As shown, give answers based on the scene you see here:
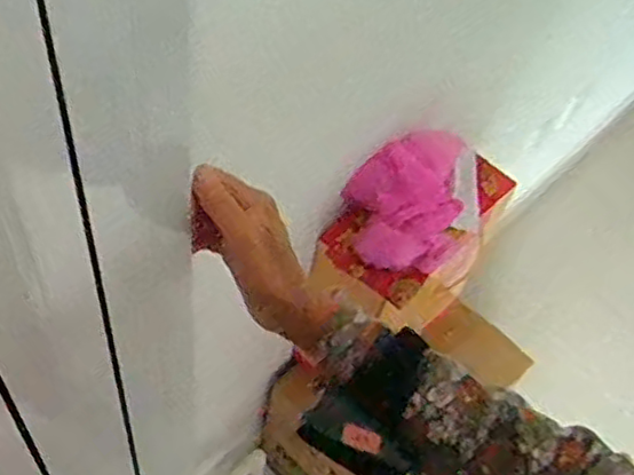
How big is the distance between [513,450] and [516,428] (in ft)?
0.043

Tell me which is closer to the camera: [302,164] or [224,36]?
[224,36]

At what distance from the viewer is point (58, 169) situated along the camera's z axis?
0.364 meters

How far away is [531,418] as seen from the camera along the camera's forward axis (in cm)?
45.7

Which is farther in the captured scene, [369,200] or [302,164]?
[302,164]

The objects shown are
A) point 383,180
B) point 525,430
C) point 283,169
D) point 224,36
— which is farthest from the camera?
point 283,169

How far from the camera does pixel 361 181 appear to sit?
0.961 meters

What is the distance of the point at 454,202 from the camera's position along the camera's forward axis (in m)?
0.999

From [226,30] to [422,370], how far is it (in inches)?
30.19

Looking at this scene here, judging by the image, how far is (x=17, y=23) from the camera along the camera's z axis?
29.1 centimetres

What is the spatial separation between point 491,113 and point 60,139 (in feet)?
3.534

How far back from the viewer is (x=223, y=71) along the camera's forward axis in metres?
1.155

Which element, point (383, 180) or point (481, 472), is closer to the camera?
point (481, 472)

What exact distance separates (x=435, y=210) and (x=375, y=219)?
0.077 meters

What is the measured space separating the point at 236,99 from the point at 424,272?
0.418 meters

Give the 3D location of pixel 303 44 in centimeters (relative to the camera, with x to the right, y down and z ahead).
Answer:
(-2.1, -28.3, 110.1)

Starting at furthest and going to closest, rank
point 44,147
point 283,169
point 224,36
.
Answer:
point 283,169 → point 224,36 → point 44,147

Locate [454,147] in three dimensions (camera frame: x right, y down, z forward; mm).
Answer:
(185, -122, 1037)

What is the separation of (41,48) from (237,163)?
0.896 metres

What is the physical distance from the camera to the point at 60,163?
0.359 metres

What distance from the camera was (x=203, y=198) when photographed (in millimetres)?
485

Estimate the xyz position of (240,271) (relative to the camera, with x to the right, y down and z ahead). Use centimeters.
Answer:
(-5.2, 2.3, 50.1)

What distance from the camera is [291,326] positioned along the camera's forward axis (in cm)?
49.8
